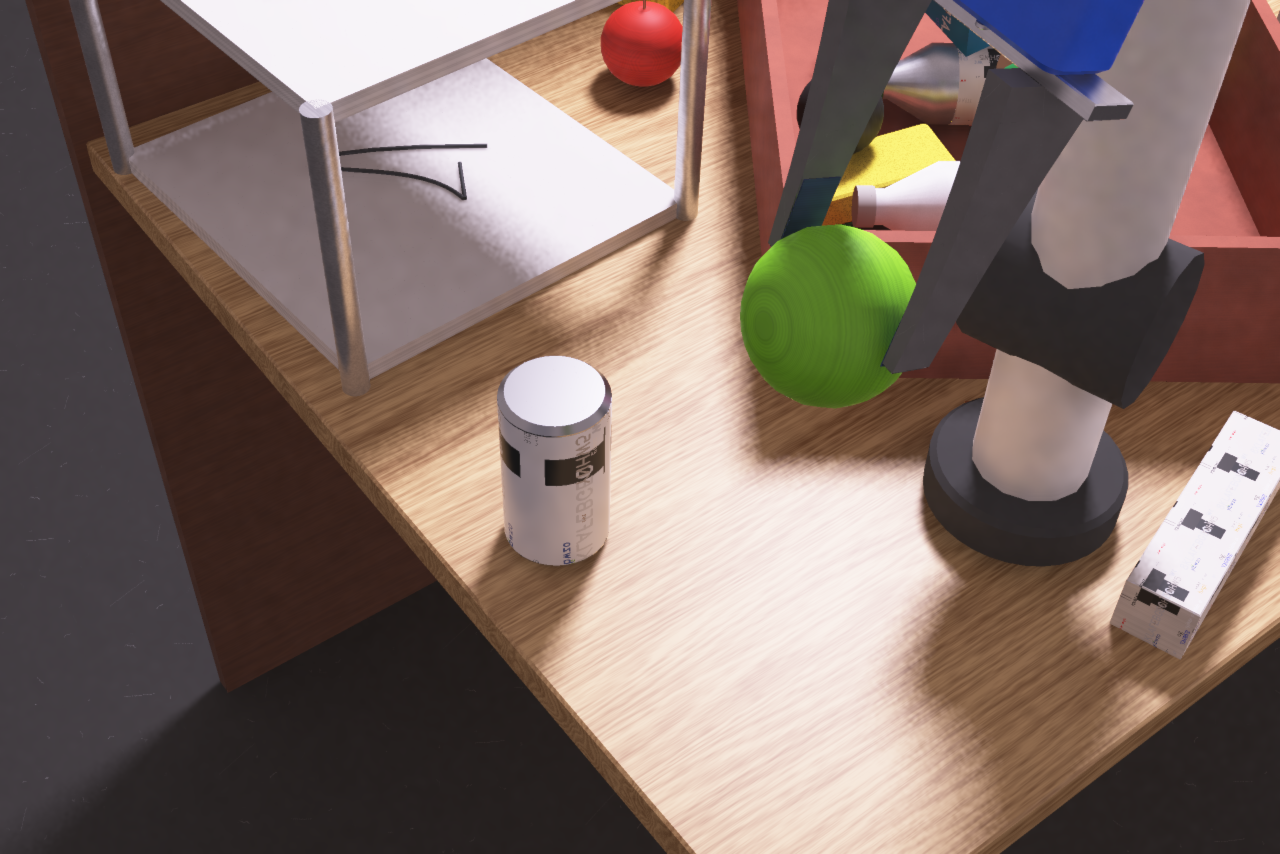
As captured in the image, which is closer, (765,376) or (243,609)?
(765,376)

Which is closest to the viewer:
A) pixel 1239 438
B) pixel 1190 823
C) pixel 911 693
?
pixel 911 693

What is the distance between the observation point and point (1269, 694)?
182.0cm

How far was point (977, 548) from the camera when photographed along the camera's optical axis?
3.158ft

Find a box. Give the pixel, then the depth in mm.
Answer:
(1201, 537), 926 mm

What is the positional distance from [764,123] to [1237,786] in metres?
1.02

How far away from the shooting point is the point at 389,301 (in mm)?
1100

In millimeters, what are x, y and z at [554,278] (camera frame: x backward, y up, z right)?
(-1140, 109, -63)

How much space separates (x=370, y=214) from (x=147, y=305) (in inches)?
12.75

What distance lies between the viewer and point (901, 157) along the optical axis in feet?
3.84

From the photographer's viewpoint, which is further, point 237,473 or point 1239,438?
point 237,473

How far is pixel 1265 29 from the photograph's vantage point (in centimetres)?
119.3

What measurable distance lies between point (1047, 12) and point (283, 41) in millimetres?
607

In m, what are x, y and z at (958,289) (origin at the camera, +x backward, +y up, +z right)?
(-0.530, 0.047, 0.109)

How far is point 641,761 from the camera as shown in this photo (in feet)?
2.81

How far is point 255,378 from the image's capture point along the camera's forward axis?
59.79 inches

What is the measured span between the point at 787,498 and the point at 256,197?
0.48 metres

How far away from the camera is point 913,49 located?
1.37 metres
